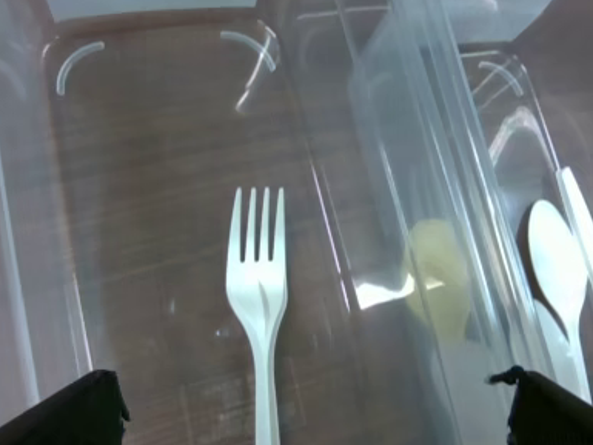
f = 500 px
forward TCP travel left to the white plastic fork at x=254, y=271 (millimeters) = 122
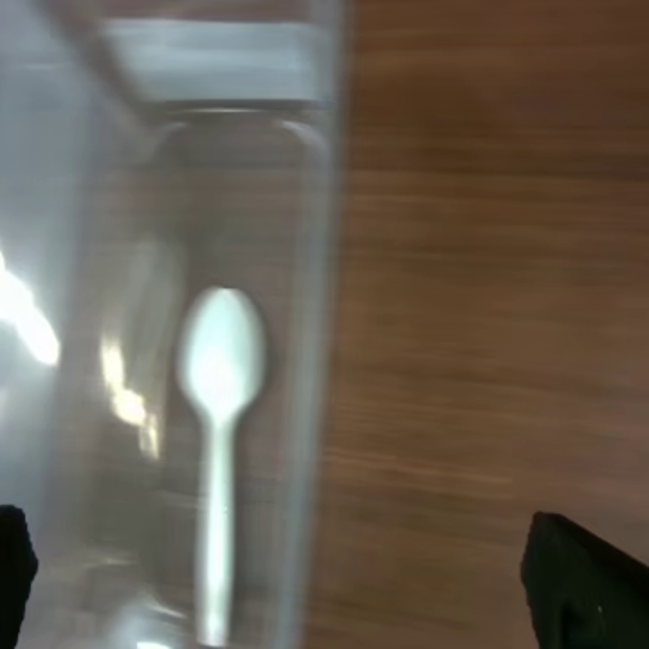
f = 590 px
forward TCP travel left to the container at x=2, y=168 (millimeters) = 268
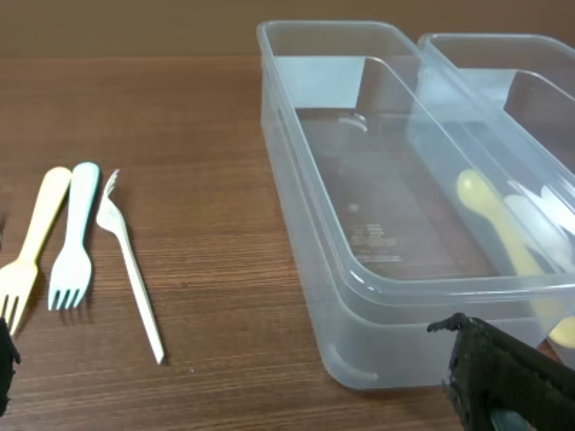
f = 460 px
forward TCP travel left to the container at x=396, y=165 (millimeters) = 311
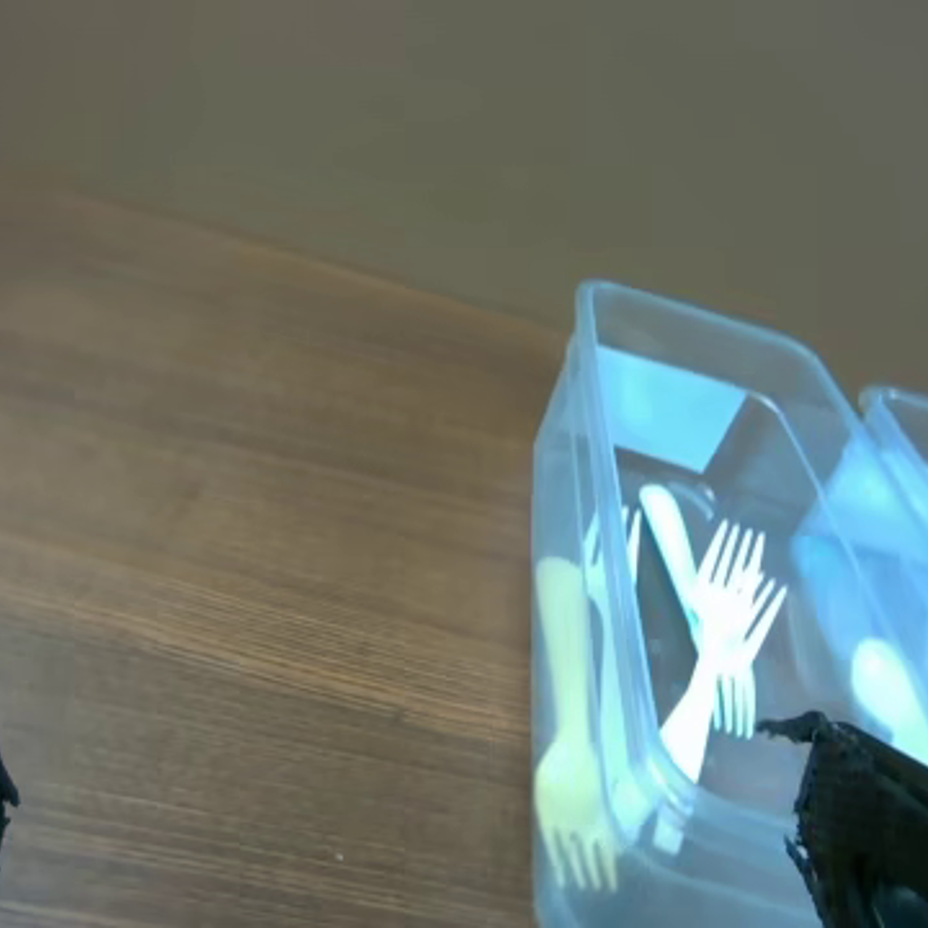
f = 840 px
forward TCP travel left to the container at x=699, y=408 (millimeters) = 360
